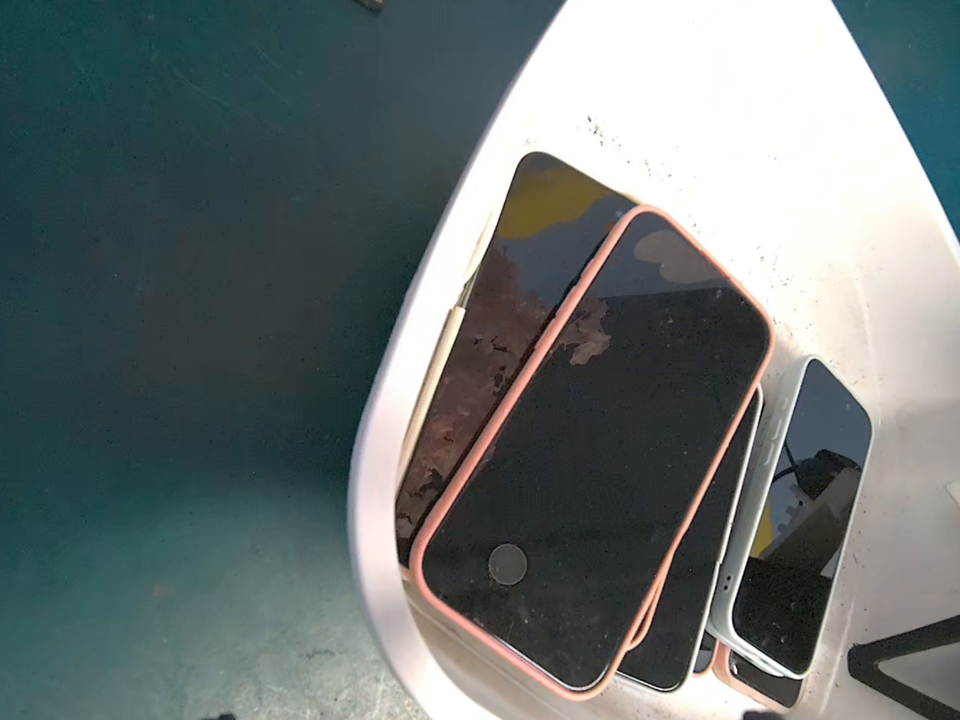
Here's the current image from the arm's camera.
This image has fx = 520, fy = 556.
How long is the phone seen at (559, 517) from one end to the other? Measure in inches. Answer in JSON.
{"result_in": 6.5}

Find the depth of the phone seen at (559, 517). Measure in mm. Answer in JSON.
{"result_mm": 170}

